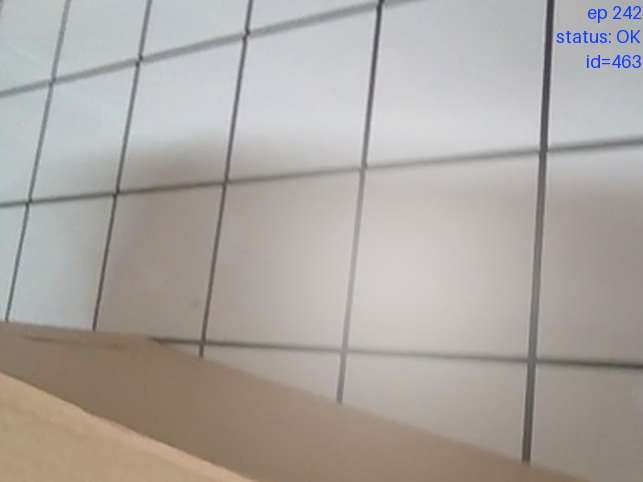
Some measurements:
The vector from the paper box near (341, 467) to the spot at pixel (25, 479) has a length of 10 cm.
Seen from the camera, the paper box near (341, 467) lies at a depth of 21 cm.
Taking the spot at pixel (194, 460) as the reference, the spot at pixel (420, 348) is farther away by 15 cm.
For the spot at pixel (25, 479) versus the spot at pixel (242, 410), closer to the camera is the spot at pixel (25, 479).
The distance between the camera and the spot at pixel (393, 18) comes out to 39 cm.
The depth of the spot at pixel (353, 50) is 40 cm.
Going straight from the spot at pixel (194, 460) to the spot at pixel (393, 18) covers 29 cm.
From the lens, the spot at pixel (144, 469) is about 19 cm away.
